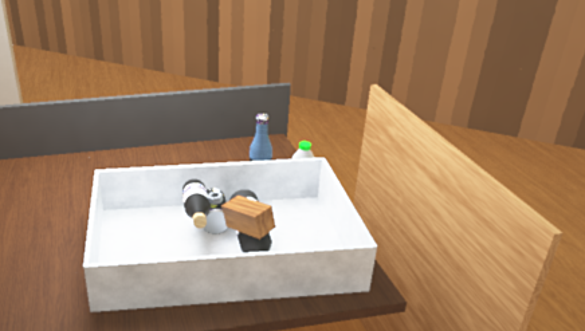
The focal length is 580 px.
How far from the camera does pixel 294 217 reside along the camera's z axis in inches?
60.23

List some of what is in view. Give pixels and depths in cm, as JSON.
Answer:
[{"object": "block", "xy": [248, 216], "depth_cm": 127.5}, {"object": "bottle", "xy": [196, 203], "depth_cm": 129.3}]

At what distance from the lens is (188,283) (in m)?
1.181

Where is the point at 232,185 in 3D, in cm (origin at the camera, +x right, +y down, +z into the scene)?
(-15.8, 5.4, 155.0)

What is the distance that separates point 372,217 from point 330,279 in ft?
2.857

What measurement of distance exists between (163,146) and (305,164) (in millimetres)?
529

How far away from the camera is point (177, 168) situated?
148.7cm

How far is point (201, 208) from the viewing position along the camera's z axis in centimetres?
128.1

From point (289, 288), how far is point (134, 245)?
39.7 centimetres

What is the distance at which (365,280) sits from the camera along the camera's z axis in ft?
4.205

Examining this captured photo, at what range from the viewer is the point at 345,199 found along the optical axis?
1.403m

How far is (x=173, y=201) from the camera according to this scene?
1.532m

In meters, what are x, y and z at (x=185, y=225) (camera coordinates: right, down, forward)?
(-0.269, 0.154, 1.460)

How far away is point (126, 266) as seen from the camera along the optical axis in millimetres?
1126
